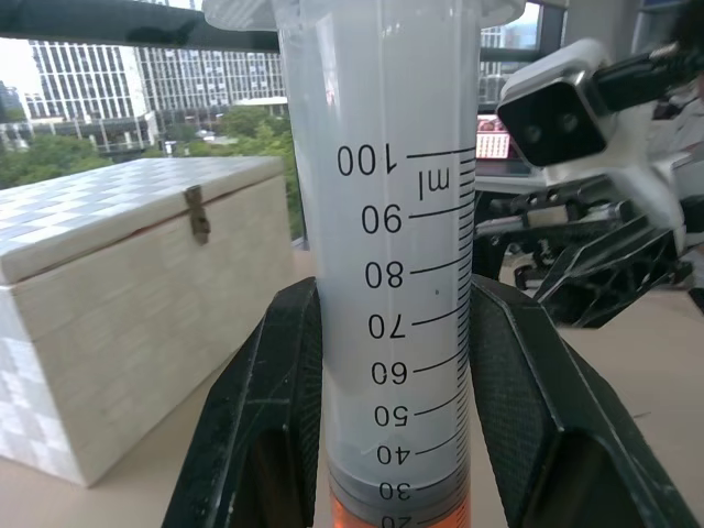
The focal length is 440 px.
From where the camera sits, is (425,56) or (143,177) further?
(143,177)

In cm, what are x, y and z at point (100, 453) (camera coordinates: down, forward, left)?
(13.4, 30.2, 17.6)

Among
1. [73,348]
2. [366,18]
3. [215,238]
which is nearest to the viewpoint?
[366,18]

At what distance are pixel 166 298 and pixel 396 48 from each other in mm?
320

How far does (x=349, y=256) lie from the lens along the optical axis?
8.1 cm

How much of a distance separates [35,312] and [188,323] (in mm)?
130

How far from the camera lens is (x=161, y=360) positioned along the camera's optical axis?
13.72 inches

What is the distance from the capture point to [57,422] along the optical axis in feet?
0.903

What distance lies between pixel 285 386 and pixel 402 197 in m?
0.036

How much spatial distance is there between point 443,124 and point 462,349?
4.5 centimetres

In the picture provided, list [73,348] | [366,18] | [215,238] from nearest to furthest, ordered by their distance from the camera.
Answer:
[366,18] < [73,348] < [215,238]

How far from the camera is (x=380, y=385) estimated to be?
0.088 metres

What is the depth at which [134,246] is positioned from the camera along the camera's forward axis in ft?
1.011

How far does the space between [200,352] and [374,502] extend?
0.328 meters

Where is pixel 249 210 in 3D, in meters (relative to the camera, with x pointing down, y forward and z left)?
(-0.052, 0.426, 0.100)

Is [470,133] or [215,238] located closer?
[470,133]

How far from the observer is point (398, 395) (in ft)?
0.288

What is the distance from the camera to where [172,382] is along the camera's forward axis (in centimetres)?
36.2

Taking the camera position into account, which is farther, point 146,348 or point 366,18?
point 146,348

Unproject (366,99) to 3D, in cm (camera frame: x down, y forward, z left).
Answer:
(-2.7, 7.2, -0.2)

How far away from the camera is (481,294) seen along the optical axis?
0.087 metres

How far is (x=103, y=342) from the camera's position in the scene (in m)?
0.296

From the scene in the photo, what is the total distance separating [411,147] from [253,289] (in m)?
0.401
